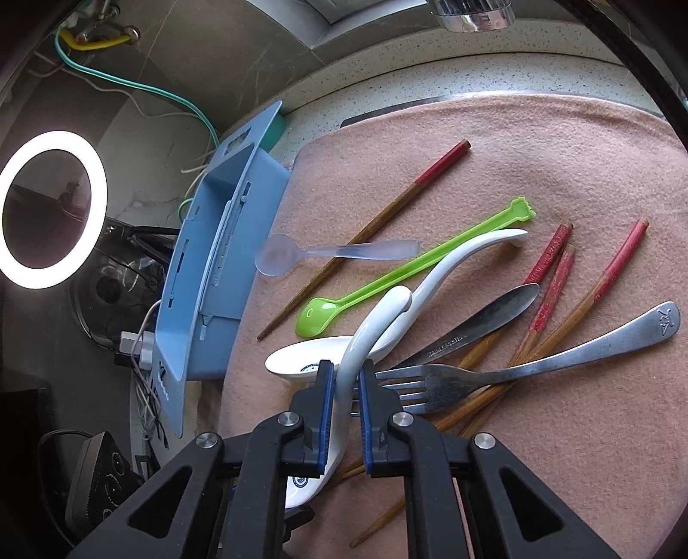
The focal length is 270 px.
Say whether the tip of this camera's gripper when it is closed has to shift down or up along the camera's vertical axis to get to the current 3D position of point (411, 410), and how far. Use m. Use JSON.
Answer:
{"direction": "down", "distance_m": 0.018}

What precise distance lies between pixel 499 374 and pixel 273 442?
95 millimetres

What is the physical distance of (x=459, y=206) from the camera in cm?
13.9

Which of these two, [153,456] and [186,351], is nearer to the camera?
[186,351]

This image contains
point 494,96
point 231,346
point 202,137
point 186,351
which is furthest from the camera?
point 202,137

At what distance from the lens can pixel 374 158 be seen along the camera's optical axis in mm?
188

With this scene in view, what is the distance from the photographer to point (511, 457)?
5.5cm

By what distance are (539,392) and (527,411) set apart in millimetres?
10

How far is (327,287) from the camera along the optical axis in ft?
0.610

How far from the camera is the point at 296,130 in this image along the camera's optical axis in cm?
36.1

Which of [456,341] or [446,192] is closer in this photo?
[456,341]

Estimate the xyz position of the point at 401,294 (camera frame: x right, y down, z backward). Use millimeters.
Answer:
(22, -2, -103)

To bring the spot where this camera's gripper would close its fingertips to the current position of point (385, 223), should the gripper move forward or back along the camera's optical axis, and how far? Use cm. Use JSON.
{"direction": "forward", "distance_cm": 3.9}

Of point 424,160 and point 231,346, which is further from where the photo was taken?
point 231,346

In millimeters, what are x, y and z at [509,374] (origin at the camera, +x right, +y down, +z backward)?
(72, 33, -97)

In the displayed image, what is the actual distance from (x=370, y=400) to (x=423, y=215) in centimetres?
11.4

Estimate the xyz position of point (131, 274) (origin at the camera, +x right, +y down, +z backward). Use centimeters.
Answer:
(-57.7, -6.6, -54.5)

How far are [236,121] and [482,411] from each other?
65.2 centimetres

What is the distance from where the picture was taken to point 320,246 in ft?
0.658

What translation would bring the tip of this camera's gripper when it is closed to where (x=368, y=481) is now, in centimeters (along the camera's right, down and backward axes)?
(1.3, 7.3, -0.3)

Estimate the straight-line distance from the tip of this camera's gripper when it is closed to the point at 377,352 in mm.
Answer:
20

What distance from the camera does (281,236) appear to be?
0.225 m

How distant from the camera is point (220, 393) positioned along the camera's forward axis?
0.296 m

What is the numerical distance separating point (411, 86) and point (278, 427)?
35.4 centimetres

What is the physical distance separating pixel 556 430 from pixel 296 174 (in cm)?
28.8

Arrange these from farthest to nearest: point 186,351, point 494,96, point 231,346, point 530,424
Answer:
point 231,346 > point 186,351 > point 494,96 > point 530,424

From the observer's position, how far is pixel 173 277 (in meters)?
0.328
